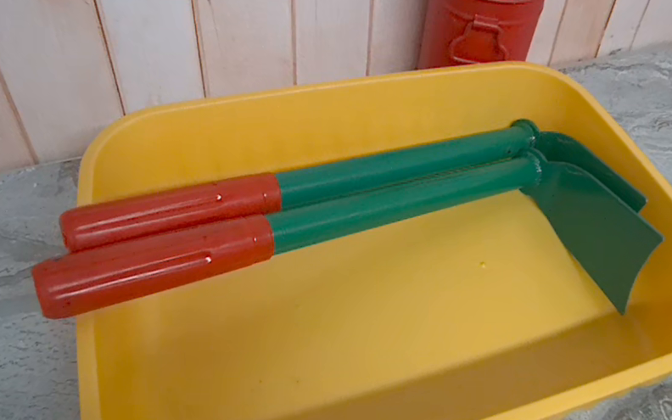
The depth of point (404, 66) is 53.4 cm.
distance from point (276, 337) to point (411, 281) is roughly 9.5 cm
The direct distance between point (24, 240) and point (236, 414) works out to 18.9 cm.
